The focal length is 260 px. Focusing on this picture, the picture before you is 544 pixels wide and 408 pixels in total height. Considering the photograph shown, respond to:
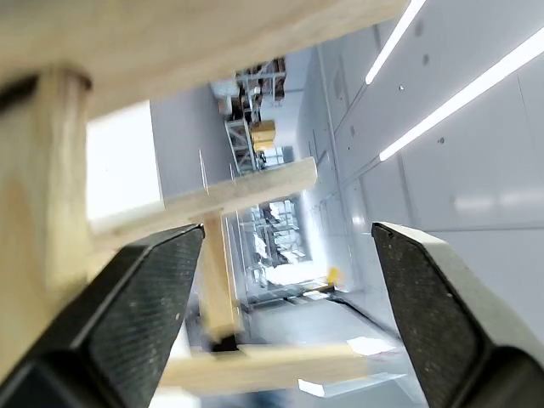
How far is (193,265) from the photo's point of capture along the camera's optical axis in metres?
0.094

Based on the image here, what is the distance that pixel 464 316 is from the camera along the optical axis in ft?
0.175

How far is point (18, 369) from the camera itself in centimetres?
4.2

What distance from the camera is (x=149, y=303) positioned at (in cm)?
6.6

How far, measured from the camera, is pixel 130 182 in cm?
33.5

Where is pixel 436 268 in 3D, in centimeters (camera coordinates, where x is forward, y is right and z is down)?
(6.3, 3.8, 1.2)

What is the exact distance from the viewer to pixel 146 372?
65 mm

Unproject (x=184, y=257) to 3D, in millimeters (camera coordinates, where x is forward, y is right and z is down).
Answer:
(87, -31, 13)

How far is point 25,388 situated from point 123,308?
1.9 cm

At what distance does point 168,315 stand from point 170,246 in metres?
0.020

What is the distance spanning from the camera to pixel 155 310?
6.9 cm

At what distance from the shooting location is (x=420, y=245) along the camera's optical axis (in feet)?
0.229

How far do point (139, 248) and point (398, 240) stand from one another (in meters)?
0.075

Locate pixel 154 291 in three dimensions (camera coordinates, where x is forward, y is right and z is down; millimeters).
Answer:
(68, -33, 19)

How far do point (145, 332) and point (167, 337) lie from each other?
0.042 ft

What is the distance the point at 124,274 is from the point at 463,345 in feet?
0.246

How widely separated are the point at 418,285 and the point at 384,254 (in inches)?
0.95

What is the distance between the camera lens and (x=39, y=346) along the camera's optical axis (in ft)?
0.148
